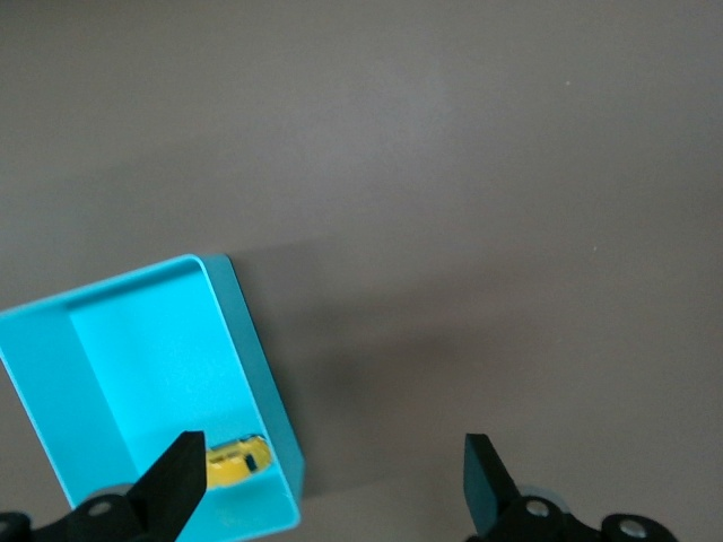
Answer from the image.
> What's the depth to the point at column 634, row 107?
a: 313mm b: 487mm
b
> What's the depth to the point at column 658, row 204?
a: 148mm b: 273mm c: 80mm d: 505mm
d
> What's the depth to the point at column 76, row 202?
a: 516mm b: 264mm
a
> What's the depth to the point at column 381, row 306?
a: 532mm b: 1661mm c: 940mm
a
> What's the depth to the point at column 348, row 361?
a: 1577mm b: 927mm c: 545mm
c
